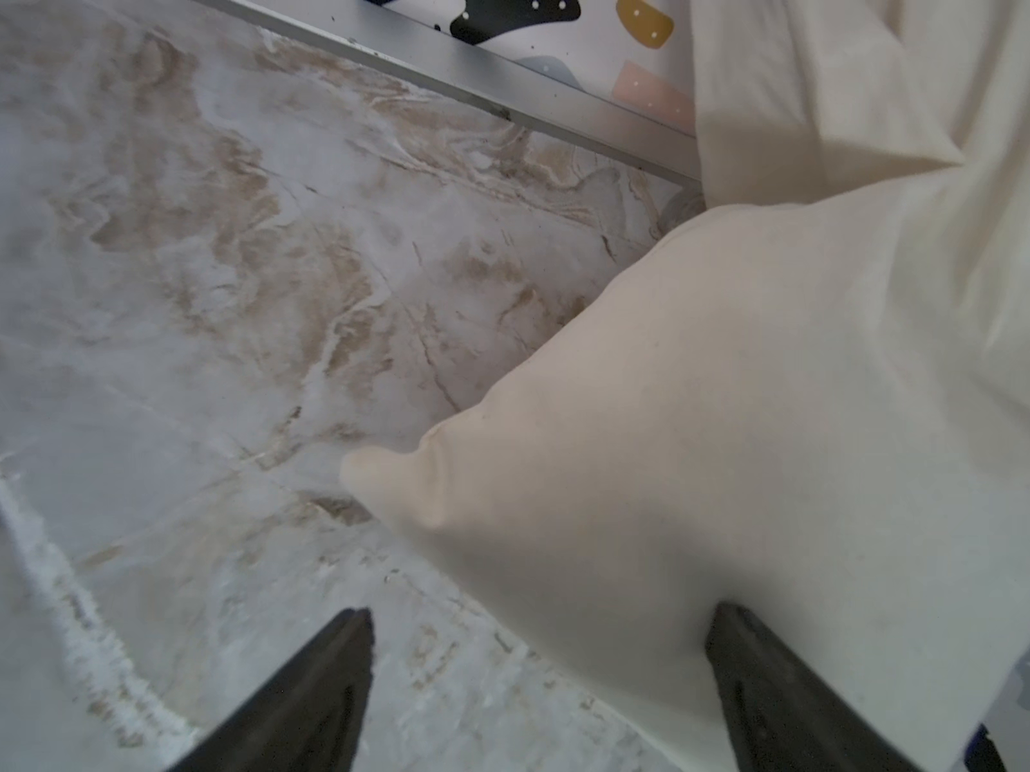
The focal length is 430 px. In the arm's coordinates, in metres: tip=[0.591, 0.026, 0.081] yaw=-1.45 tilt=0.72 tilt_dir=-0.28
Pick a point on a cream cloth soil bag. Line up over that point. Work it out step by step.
Cream cloth soil bag: at (846, 424)
Where the gripper would land: (494, 573)
Offset right in the image: about 0.057 m
Offset up in the image: about 0.042 m
Image right, in the arm's axes = (cos(yaw), sin(yaw)) = (cos(-1.45), sin(-1.45)) = (0.121, -0.993)
Image up, in the arm's axes = (-sin(yaw), cos(yaw)) = (0.993, 0.121)
Move = offset right * image right + offset up * image up = 0.057 * (0.121, -0.993) + 0.042 * (0.993, 0.121) = (0.049, -0.052) m
Target = tip + move = (0.591, 0.026) + (0.049, -0.052) = (0.640, -0.026) m
Distance to move = sqrt(0.049^2 + (-0.052)^2) = 0.071 m
Lined up before the move (within 0.02 m)? 0.071 >= 0.02, so no
